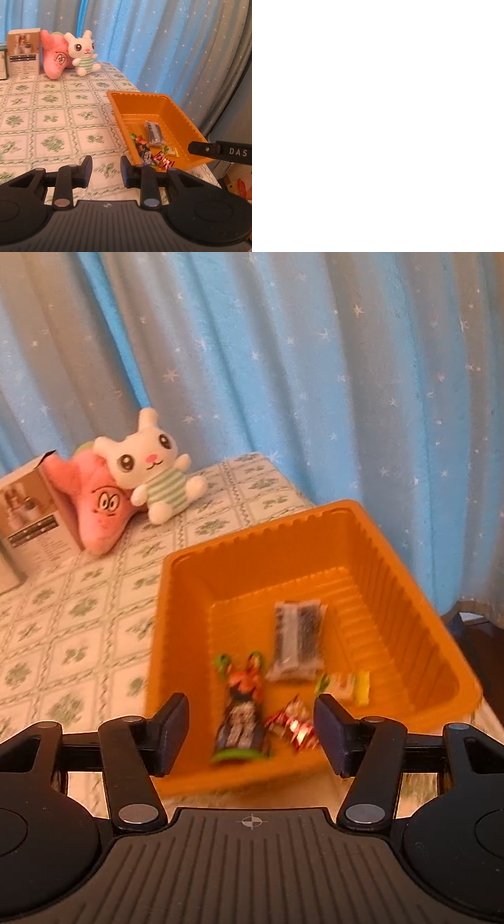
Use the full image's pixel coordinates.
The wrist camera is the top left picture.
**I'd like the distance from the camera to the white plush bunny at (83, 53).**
53.5 centimetres.

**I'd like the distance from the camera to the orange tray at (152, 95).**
47.3 centimetres.

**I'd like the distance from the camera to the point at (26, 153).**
27.1 centimetres.

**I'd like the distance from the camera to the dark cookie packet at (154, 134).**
39.4 centimetres.

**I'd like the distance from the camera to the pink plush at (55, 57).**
51.0 centimetres.

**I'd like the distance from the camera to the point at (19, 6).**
48.7 centimetres.

